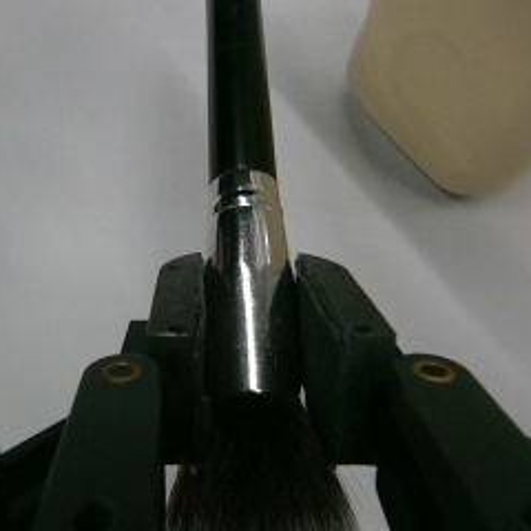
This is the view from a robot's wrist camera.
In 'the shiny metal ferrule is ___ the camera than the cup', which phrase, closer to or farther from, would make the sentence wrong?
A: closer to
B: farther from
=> B
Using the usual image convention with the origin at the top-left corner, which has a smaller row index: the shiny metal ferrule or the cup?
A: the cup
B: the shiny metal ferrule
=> A
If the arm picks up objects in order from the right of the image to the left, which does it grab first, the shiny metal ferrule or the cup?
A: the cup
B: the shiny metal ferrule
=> A
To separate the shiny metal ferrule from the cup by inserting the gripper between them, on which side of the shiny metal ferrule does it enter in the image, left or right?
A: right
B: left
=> A
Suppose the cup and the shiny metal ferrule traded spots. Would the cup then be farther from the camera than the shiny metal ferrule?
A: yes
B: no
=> B
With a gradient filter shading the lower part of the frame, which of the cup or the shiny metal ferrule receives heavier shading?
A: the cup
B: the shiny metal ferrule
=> B
